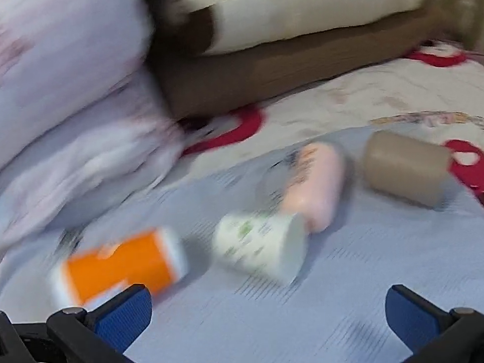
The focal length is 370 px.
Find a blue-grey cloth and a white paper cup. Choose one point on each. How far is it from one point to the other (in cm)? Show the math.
Blue-grey cloth: at (226, 328), depth ~ 33.8 cm
White paper cup: at (262, 245), depth ~ 33.5 cm
Offset across the image ~ 8.8 cm
Depth offset = 33.8 - 33.5 = 0.3 cm
Straight-line distance = sqrt(offset across the image**2 + depth offset**2) = sqrt(8.8**2 + 0.3**2) = 8.8 cm
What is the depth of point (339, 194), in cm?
40.8
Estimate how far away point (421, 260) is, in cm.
36.7
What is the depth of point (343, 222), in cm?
41.2
